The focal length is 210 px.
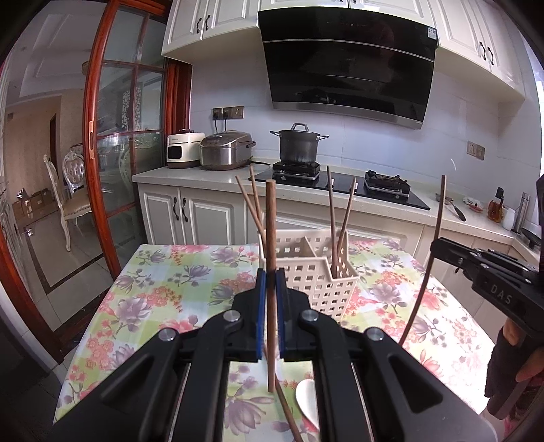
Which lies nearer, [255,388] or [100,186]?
[255,388]

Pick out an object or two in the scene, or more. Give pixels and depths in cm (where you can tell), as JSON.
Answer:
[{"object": "pale spoon", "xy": [306, 401], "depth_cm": 19.0}, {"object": "steel rice cooker", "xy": [226, 151], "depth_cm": 106.5}, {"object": "kitchen counter", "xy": [190, 173]}, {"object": "lidded grey pot", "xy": [299, 145], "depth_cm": 92.4}, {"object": "black range hood", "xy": [347, 61], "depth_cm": 77.2}, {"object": "white appliance", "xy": [182, 150], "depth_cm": 113.6}]

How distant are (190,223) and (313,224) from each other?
634 mm

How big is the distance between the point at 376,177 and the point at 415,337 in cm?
75.9

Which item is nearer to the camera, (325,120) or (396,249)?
(396,249)

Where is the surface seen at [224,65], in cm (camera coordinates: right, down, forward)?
(-33.6, -115.6, 118.5)

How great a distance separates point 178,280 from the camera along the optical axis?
415mm

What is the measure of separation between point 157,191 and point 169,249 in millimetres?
675

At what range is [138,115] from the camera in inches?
43.89

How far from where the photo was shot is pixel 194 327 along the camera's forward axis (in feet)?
1.003

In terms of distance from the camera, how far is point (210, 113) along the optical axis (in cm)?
137.0

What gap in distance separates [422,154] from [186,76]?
1.790 metres

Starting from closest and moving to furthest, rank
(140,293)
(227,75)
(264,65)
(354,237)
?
(140,293) → (354,237) → (264,65) → (227,75)

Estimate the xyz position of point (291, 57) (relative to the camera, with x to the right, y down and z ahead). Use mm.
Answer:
(108, -873, 842)

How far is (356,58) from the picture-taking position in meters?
0.740

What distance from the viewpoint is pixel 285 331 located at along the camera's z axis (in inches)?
2.75

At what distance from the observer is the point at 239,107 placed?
4.233ft

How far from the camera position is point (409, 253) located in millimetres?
720
